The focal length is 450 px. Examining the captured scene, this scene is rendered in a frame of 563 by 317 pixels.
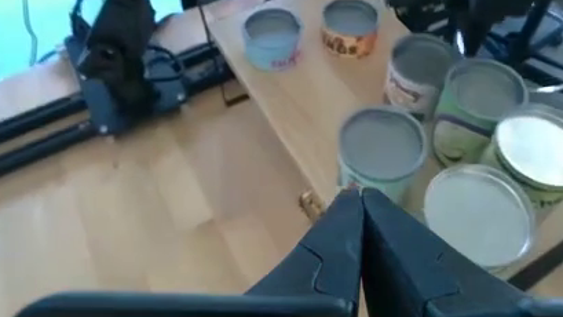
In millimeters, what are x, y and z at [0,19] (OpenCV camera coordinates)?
(-1206, -599, 1967)

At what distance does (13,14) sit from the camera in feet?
6.516

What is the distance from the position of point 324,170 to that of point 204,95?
1.024ft

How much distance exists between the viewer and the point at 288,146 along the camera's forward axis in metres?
0.422

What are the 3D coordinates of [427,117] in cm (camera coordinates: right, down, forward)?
(13.1, -3.7, 38.9)

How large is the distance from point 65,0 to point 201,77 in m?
1.698

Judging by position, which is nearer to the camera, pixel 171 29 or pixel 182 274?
pixel 182 274

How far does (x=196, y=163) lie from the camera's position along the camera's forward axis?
1.960 feet

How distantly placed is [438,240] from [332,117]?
0.365m

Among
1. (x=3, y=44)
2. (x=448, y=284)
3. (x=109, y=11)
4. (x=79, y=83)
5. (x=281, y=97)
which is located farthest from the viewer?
(x=3, y=44)

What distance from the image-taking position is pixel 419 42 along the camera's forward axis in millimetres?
398

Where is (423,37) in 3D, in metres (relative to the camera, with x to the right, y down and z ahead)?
(0.132, -0.112, 0.398)

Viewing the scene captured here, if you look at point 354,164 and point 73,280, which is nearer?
point 354,164

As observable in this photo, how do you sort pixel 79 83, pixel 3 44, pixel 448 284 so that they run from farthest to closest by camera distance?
pixel 3 44 → pixel 79 83 → pixel 448 284

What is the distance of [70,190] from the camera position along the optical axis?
58.6cm

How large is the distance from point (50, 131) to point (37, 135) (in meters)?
0.016

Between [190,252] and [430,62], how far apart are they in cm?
33.9

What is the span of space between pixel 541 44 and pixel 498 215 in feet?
5.565

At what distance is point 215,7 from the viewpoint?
28.59 inches

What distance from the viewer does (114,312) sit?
0.037m

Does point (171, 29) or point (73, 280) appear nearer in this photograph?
point (73, 280)

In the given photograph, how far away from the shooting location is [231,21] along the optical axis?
1.707 ft

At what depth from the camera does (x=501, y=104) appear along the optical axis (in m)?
0.332
